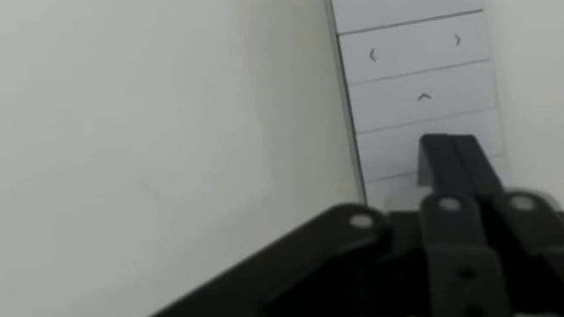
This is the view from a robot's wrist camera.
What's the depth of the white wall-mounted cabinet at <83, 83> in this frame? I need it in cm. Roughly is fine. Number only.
18
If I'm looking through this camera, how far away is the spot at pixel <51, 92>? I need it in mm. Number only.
182
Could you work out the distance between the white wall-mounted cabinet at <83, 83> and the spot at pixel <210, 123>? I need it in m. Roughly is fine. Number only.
0.04
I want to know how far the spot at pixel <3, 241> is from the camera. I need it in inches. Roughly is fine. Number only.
7
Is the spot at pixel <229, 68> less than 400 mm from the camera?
Yes.
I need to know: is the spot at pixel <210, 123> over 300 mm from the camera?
No.
